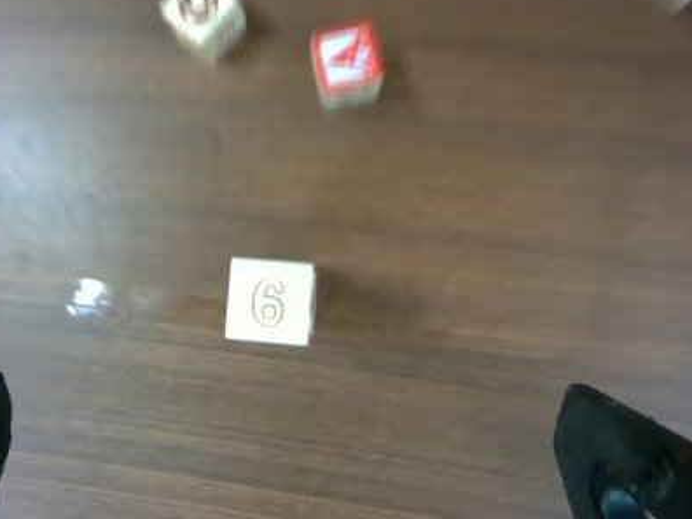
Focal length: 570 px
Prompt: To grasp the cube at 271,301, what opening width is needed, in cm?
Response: approx. 3.1 cm

